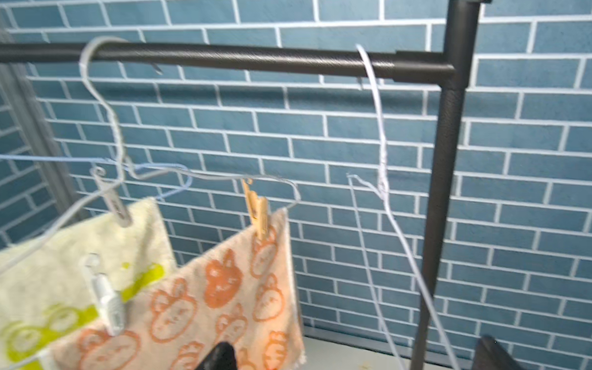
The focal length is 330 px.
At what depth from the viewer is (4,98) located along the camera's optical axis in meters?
0.729

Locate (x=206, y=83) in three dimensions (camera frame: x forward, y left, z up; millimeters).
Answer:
(594, 148, 163)

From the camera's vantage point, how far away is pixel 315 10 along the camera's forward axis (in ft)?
1.522

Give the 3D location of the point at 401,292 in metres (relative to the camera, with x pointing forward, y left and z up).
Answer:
(0.634, -0.208, -0.193)

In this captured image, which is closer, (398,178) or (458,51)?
(458,51)

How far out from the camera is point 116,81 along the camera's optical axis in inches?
25.98

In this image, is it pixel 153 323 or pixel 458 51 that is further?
pixel 153 323

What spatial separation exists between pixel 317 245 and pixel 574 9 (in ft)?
1.749

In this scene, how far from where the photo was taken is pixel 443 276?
583 millimetres

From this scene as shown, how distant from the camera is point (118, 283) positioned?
49.3cm

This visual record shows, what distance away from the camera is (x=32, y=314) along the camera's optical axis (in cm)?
45.5

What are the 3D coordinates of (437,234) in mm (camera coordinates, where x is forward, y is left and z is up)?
(253, -113, -37)

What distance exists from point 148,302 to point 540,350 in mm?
653

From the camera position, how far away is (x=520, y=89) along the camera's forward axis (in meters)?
0.398

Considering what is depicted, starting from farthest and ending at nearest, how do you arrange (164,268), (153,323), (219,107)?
(219,107), (164,268), (153,323)

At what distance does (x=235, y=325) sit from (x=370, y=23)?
1.342 ft

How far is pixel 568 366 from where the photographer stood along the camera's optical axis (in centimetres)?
56.4

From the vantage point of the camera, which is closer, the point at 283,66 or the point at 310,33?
the point at 283,66

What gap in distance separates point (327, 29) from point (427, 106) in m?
0.180

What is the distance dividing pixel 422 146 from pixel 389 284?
27.6cm

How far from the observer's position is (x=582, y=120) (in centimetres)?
38.3

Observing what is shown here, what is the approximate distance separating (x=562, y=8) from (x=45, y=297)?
698mm

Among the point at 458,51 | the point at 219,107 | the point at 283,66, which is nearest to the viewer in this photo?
the point at 458,51
